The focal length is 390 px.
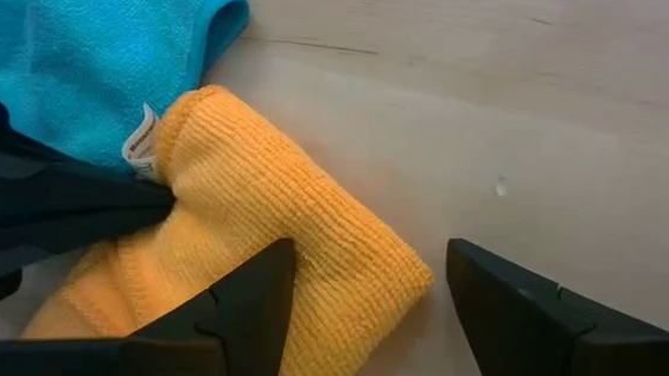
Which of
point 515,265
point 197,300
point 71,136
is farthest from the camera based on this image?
point 71,136

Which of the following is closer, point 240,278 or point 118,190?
point 240,278

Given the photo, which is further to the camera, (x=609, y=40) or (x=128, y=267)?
(x=128, y=267)

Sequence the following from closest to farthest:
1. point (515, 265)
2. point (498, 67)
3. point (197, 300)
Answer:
point (197, 300), point (515, 265), point (498, 67)

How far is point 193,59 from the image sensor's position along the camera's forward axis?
0.466 feet

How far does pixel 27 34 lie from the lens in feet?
0.541

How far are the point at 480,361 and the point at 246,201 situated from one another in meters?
0.073

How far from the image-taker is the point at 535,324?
0.220 ft

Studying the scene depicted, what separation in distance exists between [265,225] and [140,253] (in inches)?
1.89

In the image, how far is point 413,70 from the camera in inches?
4.74

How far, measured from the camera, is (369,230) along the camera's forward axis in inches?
4.03

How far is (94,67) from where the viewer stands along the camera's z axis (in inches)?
5.96

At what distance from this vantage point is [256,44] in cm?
14.3

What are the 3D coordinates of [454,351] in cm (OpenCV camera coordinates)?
(3.4, 4.6, 10.7)

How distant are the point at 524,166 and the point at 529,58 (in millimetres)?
31

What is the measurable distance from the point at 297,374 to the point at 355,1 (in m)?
0.117

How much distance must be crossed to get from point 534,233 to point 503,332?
37 mm

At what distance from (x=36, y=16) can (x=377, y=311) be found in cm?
17.4

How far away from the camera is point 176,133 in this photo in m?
0.124

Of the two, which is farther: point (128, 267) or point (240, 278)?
point (128, 267)

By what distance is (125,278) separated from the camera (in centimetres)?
12.4

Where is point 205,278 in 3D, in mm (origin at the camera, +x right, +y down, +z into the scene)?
(-38, 26, 114)

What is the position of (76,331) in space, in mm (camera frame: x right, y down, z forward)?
(-84, 47, 127)
